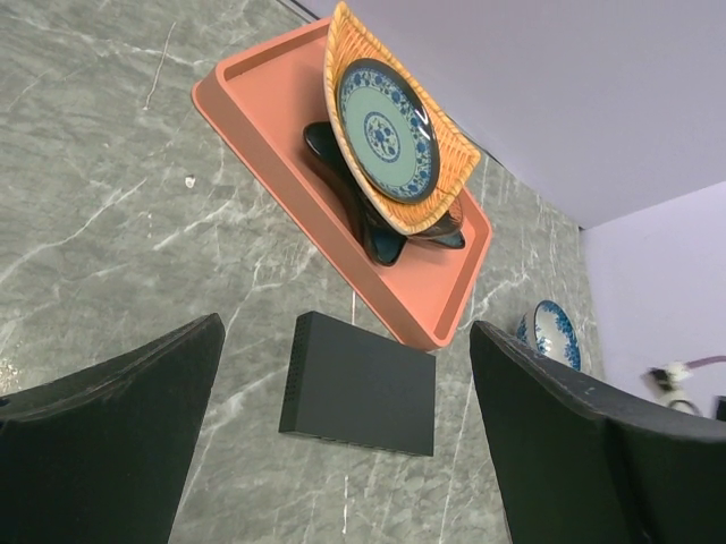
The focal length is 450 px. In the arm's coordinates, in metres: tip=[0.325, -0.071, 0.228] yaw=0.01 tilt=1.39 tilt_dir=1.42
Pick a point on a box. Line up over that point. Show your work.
Box: at (361, 385)
Where the gripper would land: (142, 403)
Error right in the image ≈ 0.170 m
Error up in the image ≈ 0.033 m
Image right, in the arm's axes = (cos(yaw), sin(yaw)) = (cos(0.01), sin(0.01)) = (1.000, 0.010)
Image up, in the arm's axes = (-sin(yaw), cos(yaw)) = (-0.010, 1.000)
Move = error right * image right + error up * image up = 0.170 * (1.000, 0.010) + 0.033 * (-0.010, 1.000) = (0.170, 0.035) m
New position = tip + move = (0.325, -0.071) + (0.170, 0.035) = (0.495, -0.036) m
Distance to move = sqrt(0.170^2 + 0.035^2) = 0.174 m
Lined up already (within 0.02 m)? 0.174 >= 0.02, so no
